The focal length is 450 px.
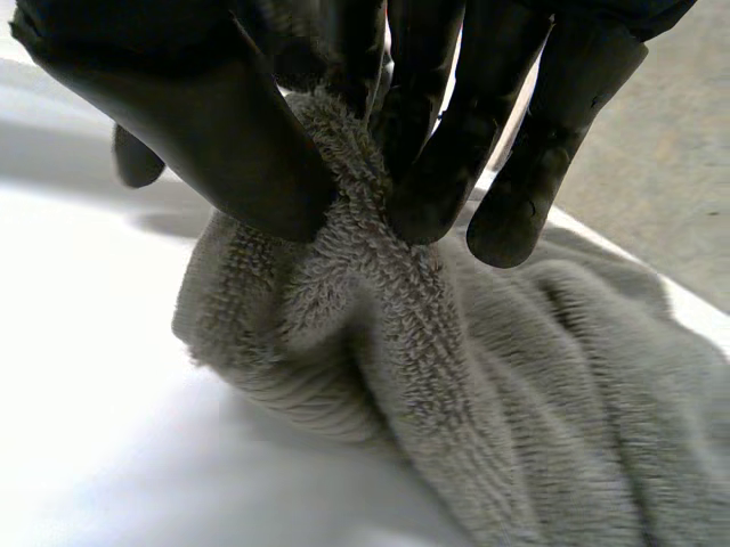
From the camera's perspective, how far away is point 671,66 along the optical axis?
2.086ft

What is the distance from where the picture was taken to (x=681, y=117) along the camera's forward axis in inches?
24.54

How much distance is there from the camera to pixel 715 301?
0.584m

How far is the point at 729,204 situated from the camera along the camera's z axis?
577 mm

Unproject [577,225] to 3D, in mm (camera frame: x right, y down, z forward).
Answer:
(347, -72, 717)

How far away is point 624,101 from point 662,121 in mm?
68

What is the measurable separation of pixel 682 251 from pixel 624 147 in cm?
18.1

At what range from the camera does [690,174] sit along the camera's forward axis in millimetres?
612

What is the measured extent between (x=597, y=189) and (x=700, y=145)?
146 mm

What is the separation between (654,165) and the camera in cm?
65.0

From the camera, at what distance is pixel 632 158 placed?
2.215 feet

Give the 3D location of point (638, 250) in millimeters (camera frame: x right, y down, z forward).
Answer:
(412, -29, 663)

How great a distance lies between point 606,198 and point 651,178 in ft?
0.226

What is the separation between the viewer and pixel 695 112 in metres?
0.610

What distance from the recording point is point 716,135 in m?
0.590

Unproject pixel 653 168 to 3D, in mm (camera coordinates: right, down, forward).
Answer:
(427, -149, 651)
